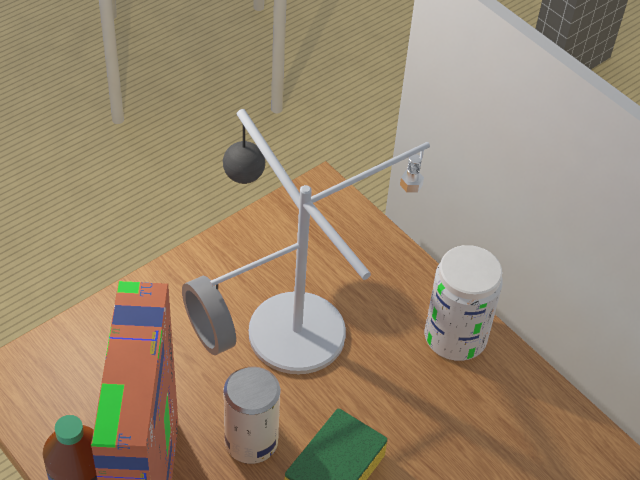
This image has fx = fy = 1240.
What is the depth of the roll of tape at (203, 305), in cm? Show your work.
Physical size ≈ 9.3 cm
Edge pixels: (191, 280), (226, 350)
Apparent size = √((226 − 191)² + (350 − 280)²) = 78 px
Distance = focal length × physical size ÷ apparent size = 1240 × 9.3 ÷ 78 = 147.8 cm
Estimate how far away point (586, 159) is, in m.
1.620
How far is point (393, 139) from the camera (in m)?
2.941
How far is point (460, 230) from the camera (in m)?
1.942
